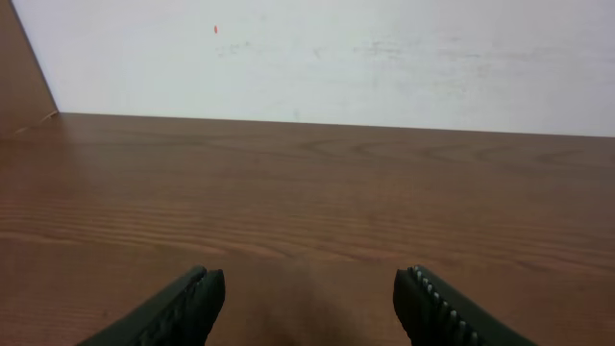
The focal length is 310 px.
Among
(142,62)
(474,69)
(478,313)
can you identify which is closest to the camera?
(478,313)

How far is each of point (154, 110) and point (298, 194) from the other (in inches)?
15.64

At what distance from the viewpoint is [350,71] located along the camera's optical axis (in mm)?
563

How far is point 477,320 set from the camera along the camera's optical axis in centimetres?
6.2

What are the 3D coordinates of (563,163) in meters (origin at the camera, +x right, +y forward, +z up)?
(0.414, 0.503, 0.016)

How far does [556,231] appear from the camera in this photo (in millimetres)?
365

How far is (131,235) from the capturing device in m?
0.346

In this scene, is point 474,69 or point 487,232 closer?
point 487,232

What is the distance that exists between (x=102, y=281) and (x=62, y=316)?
39 mm

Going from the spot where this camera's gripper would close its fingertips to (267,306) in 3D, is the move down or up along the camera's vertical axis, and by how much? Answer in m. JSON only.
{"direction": "down", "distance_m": 0.083}

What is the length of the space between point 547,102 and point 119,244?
711 mm

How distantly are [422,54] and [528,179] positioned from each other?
263mm

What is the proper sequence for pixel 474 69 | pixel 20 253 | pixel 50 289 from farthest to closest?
pixel 474 69, pixel 20 253, pixel 50 289

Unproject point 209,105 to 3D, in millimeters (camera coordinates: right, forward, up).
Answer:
(-199, 616, 135)

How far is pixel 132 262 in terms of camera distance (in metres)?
0.314

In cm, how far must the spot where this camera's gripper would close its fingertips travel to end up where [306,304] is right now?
20.0

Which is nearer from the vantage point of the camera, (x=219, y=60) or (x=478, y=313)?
(x=478, y=313)

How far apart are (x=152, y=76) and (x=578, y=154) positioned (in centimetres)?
78.4

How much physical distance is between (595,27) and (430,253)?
0.488 m

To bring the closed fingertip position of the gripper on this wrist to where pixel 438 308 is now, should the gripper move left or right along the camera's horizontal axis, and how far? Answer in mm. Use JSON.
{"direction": "right", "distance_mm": 32}

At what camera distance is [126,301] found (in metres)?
0.277

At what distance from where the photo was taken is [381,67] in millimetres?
555

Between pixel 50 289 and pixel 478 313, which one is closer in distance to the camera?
pixel 478 313

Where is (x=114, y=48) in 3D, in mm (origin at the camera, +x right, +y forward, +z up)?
(-359, 569, 230)

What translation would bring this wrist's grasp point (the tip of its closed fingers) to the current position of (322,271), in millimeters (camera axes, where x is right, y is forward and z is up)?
(14, 215, -63)

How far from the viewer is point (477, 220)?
0.379 metres

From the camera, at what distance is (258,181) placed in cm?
44.6
